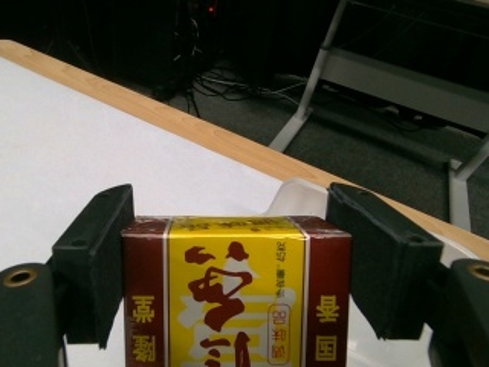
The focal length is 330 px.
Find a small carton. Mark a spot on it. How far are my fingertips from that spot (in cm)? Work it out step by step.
Where the fingertips would meet: at (229, 202), depth: about 11.2 cm
Small carton: at (237, 280), depth: about 7.6 cm
Ahead = object depth - fingertip depth = 7.6 - 11.2 = -3.6 cm
Right of the fingertips: about -0.1 cm
Down from the fingertips: about 1.6 cm
Straight-line distance = sqrt(ahead^2 + right^2 + down^2) = sqrt((-3.6)^2 + (-0.1)^2 + 1.6^2) = 3.9 cm
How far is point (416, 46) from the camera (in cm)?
145.3
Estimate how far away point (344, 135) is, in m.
1.698
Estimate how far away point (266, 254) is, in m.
0.076
